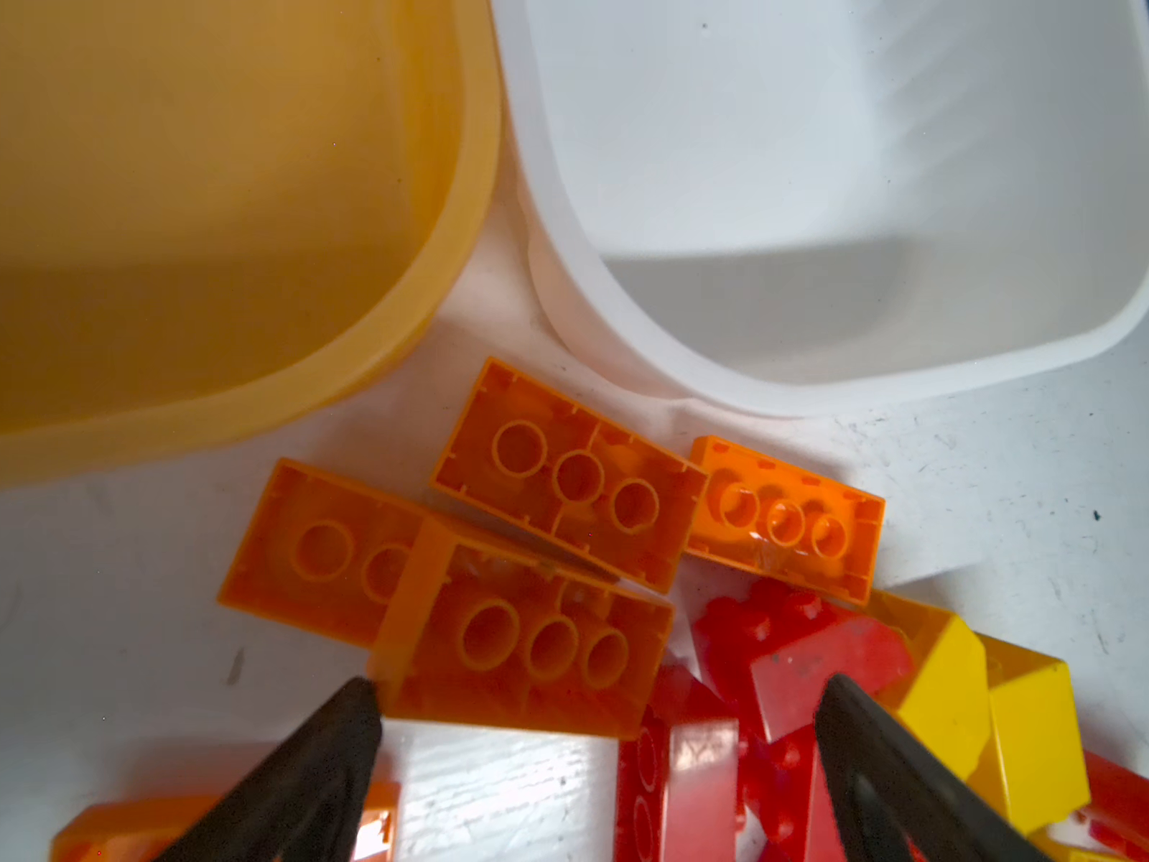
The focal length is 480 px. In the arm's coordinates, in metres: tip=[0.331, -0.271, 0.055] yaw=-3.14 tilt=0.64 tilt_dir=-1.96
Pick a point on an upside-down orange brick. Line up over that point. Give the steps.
Upside-down orange brick: pixel (527, 650)
Going straight down, the gripper lands at: (572, 668)
Offset right in the picture: about -0.010 m
Offset up in the picture: about 0.006 m
Picture right, in the arm's axes = (cos(yaw), sin(yaw)) = (cos(-3.14), sin(-3.14)) = (-1.000, -0.002)
Picture up, in the arm's axes = (-sin(yaw), cos(yaw)) = (0.002, -1.000)
Move = offset right * picture right + offset up * picture up = -0.010 * (-1.000, -0.002) + 0.006 * (0.002, -1.000) = (0.010, -0.006) m
New position = tip + move = (0.331, -0.271) + (0.010, -0.006) = (0.341, -0.277) m
Length of the move = sqrt(0.010^2 + (-0.006)^2) = 0.012 m
Lined up before the move (within 0.02 m)? 0.012 < 0.02, so yes
